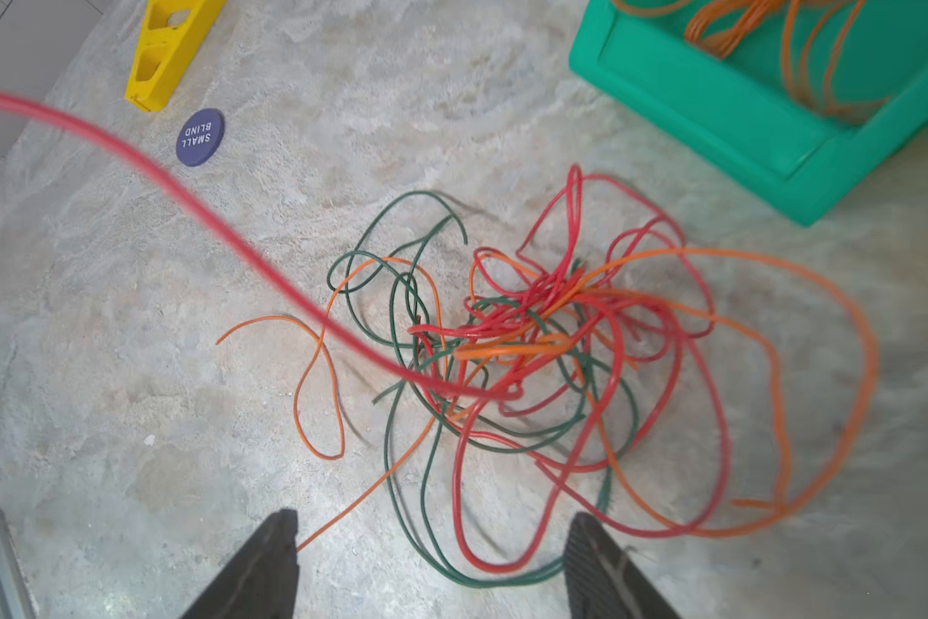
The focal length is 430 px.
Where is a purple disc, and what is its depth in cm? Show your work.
Location: (201, 133)
Edge pixels: (182, 163), (218, 110)
Size in the image = √((218 - 182)² + (163 - 110)²) = 64 px
Physical size ≈ 5.0 cm
Depth = focal length · physical size / size in the image = 430 · 5.0 / 64 = 33.6 cm
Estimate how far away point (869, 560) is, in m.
0.15
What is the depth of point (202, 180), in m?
0.34
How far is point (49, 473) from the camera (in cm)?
31.8
